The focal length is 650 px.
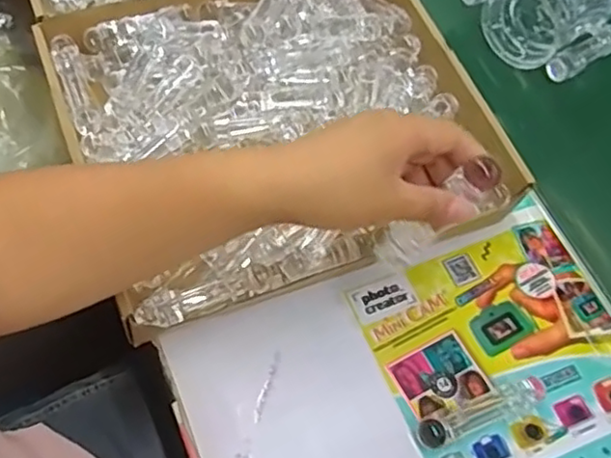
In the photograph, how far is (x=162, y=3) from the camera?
1.779ft

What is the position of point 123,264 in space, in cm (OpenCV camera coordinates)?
(-10.6, 2.1, 36.3)

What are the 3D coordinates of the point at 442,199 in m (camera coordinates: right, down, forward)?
(0.074, -0.016, 0.368)

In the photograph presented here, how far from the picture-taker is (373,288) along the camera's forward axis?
1.648 ft

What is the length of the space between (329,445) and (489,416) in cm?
11.3

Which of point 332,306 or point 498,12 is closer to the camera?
point 332,306

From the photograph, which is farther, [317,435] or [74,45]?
[74,45]

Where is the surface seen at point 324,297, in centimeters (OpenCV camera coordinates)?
(1.3, 5.1, 48.7)

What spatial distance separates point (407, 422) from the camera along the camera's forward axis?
45.6cm

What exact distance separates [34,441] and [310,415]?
0.742 feet

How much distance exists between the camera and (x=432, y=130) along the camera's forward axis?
0.366 m

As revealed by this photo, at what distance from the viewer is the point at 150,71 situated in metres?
0.497

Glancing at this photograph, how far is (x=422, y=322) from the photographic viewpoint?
1.635 feet

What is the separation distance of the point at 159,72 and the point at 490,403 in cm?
34.4

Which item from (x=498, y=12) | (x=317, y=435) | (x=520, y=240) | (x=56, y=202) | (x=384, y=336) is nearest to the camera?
(x=56, y=202)

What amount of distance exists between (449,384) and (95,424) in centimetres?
28.5

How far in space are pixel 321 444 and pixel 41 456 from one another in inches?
8.61

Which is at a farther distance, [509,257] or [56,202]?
[509,257]

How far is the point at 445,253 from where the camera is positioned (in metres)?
0.526

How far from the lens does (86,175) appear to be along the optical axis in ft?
1.152

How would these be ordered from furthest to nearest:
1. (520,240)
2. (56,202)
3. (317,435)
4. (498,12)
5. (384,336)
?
1. (498,12)
2. (520,240)
3. (384,336)
4. (317,435)
5. (56,202)

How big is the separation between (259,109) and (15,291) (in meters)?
0.244

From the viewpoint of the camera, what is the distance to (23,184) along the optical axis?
34.7cm
